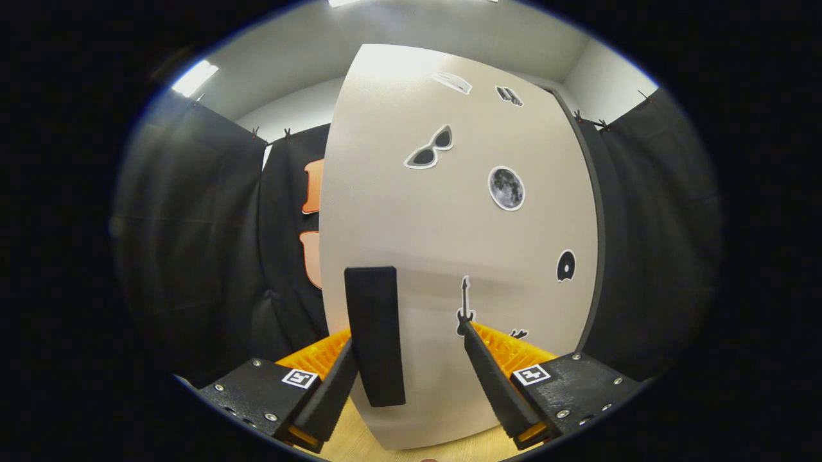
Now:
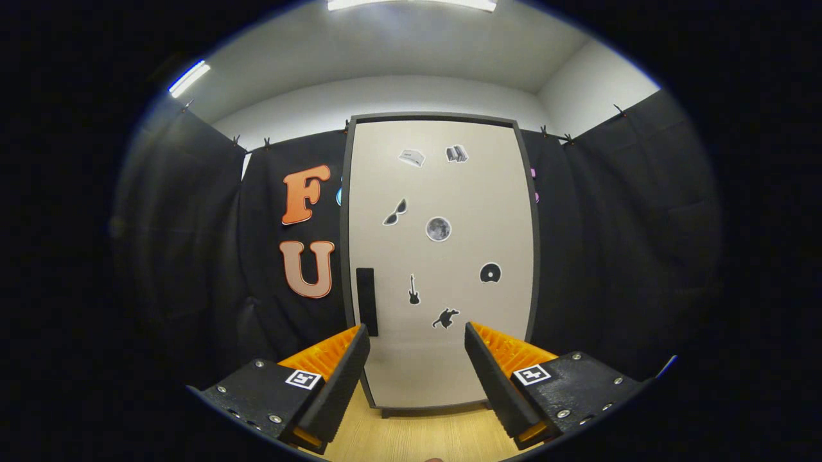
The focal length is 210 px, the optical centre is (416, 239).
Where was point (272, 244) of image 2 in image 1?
[292, 235]
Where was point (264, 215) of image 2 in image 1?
[284, 205]
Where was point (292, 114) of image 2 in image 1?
[312, 106]
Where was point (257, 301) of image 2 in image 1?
[275, 292]
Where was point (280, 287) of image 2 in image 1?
[299, 280]
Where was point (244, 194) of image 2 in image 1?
[265, 184]
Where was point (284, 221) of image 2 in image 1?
[304, 210]
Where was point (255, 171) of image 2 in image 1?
[276, 161]
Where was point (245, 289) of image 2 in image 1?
[263, 279]
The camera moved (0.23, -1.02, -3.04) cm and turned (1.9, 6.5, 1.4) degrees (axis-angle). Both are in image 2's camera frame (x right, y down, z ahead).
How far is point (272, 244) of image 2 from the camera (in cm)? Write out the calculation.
Same point in image 1: (292, 235)
Lens distortion: too large to triangulate
Estimated depth ≈ 85.5 cm
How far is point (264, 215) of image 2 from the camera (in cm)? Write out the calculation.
Same point in image 1: (284, 205)
Lens distortion: too large to triangulate
Estimated depth ≈ 86.7 cm
